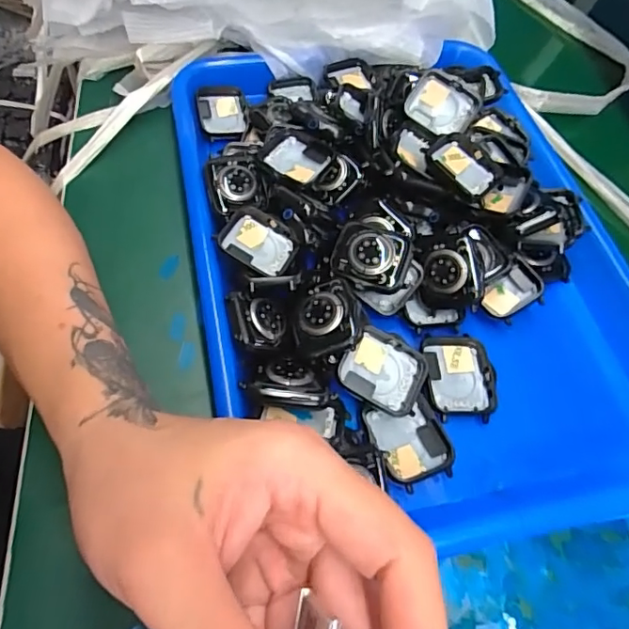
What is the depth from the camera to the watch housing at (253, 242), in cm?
30.5
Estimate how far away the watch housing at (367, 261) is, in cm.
29.8
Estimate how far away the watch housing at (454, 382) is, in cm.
28.8
